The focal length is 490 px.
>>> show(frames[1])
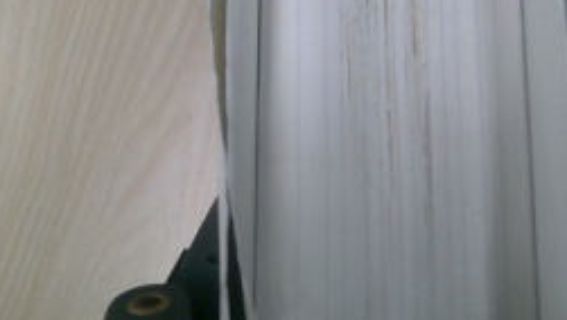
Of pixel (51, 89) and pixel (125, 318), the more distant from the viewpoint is pixel (51, 89).
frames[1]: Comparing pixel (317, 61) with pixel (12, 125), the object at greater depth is pixel (12, 125).
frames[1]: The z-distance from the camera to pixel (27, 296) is 10.5 inches.
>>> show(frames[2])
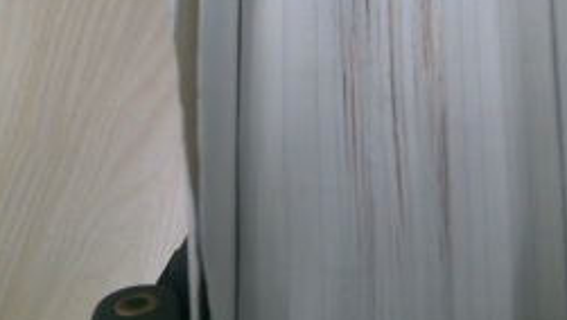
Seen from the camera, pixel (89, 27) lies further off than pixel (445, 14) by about 8.6 inches.
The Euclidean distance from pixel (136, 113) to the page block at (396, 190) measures 9.1 inches.
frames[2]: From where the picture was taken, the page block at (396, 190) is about 2.6 inches away.
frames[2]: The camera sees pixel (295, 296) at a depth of 2.6 inches.
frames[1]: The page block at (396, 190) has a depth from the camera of 2.6 inches.
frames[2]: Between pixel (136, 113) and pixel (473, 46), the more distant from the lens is pixel (136, 113).
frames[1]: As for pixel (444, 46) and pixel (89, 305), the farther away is pixel (89, 305).
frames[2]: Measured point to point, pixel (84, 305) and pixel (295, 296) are 8.8 inches apart.
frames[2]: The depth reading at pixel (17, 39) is 11.2 inches.
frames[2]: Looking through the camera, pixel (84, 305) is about 10.1 inches away.
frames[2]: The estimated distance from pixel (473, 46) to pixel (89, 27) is 10.4 inches.
